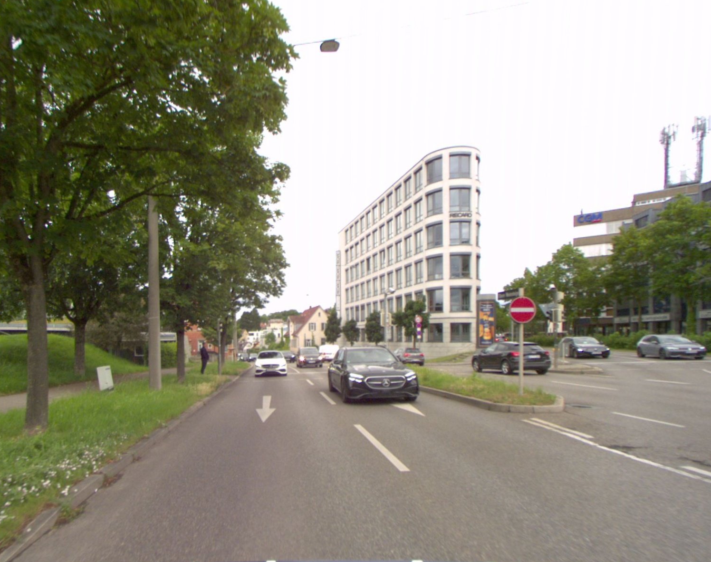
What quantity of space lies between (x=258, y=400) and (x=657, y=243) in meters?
46.8

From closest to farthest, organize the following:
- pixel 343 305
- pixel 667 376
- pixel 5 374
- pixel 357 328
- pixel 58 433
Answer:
pixel 58 433 → pixel 5 374 → pixel 667 376 → pixel 357 328 → pixel 343 305

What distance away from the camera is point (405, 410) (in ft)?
35.4

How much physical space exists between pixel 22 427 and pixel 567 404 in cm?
1204

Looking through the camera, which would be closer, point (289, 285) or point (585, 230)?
point (289, 285)

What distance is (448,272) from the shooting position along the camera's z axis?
4774 centimetres

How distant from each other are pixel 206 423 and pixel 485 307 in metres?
30.6

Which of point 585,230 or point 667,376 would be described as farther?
point 585,230

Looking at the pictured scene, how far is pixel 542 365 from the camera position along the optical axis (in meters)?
18.8

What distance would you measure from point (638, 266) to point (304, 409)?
178ft

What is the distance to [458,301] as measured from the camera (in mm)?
58454

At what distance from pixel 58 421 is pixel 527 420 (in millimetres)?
9064

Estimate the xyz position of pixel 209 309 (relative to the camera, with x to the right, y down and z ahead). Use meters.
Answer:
(-5.92, 1.08, 16.57)

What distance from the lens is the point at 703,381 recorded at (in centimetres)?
1784

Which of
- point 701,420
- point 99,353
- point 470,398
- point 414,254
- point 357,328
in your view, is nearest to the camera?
point 701,420

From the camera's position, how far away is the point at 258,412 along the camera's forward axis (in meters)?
10.5

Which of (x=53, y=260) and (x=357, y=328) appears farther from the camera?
(x=357, y=328)

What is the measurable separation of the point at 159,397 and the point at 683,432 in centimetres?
1122

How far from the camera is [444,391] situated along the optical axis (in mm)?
12772

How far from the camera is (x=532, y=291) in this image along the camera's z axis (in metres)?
85.7

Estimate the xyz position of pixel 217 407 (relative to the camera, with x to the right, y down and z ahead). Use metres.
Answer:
(-3.89, 3.50, 11.27)

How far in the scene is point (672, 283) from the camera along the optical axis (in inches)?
1966

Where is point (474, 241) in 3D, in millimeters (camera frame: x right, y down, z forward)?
(11358, -3657, 48461)
